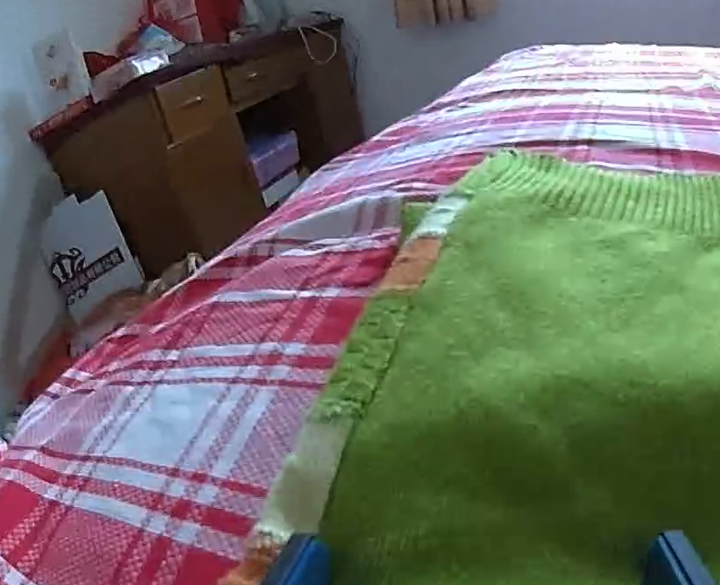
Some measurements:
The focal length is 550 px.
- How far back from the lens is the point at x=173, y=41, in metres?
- The camera is 1.620 metres from the point at x=173, y=41.
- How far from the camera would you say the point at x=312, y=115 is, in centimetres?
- It's 200.3 centimetres away.
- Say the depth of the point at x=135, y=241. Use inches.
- Maybe 62.6 inches.
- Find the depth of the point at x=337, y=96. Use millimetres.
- Somewhere near 2099 millimetres.
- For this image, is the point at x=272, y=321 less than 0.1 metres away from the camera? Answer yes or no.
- no
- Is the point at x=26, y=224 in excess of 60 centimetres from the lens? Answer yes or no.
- yes
